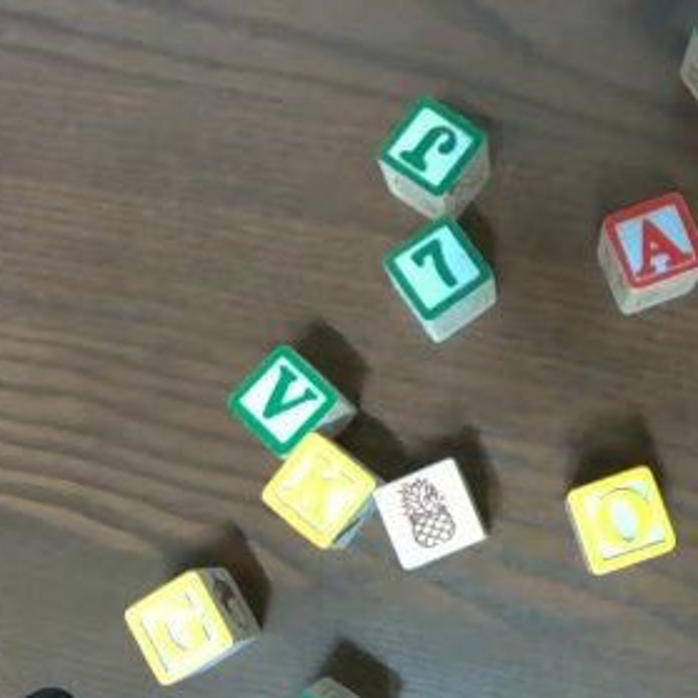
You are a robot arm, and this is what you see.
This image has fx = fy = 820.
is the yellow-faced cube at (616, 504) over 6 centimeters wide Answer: Nope
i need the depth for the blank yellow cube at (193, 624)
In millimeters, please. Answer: 280 millimeters
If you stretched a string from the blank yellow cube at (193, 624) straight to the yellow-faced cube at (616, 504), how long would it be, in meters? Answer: 0.151 meters
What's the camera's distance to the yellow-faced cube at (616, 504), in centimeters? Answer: 27.5 centimeters
